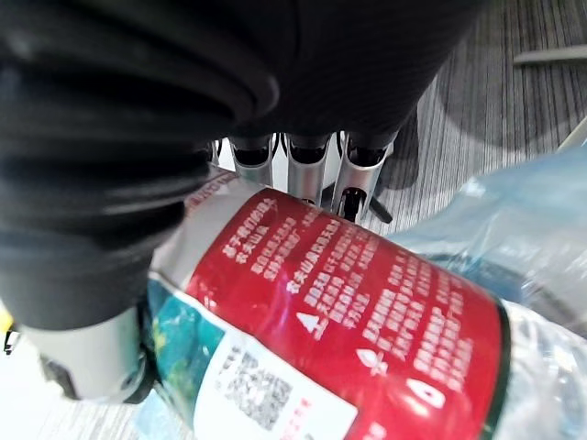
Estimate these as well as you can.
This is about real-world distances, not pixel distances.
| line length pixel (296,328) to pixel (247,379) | 0.017 meters |
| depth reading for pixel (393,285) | 0.076 meters |
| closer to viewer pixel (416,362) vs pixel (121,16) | pixel (121,16) |
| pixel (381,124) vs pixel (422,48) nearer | pixel (422,48) |
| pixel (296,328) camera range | 0.068 meters |
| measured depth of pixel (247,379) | 0.066 meters |
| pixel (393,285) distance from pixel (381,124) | 0.045 meters |
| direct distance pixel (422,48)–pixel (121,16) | 0.050 meters |
